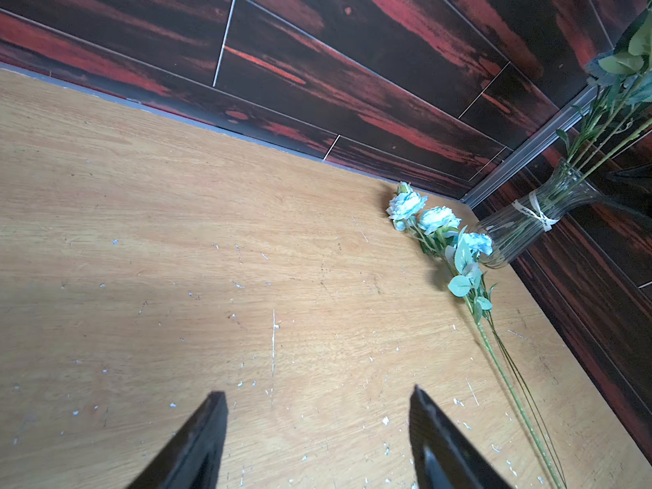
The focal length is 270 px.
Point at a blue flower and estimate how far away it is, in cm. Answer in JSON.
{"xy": [437, 218], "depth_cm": 47.1}
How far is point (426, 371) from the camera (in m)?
0.341
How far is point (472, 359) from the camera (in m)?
0.400
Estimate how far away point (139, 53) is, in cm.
31.8
